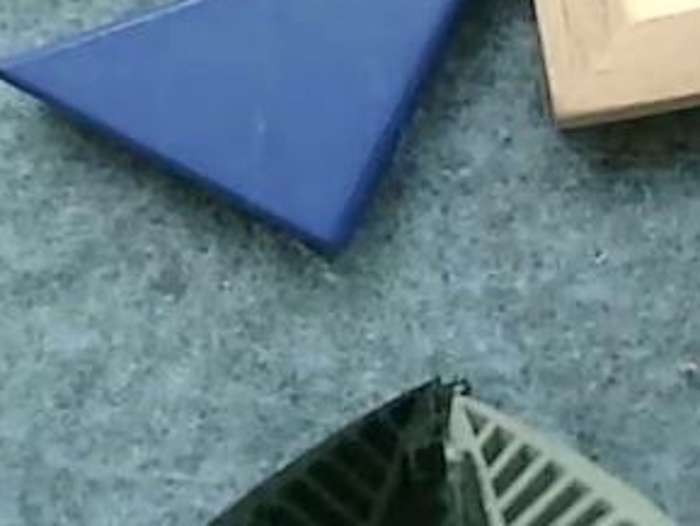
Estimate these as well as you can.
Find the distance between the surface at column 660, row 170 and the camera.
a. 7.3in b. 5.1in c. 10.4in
b
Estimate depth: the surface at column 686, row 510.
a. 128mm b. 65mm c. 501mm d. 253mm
a
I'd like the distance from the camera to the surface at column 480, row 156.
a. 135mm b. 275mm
a
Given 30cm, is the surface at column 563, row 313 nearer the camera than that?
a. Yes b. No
a
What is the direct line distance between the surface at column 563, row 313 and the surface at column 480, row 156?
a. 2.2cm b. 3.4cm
a
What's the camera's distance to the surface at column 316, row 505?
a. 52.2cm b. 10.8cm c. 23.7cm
b
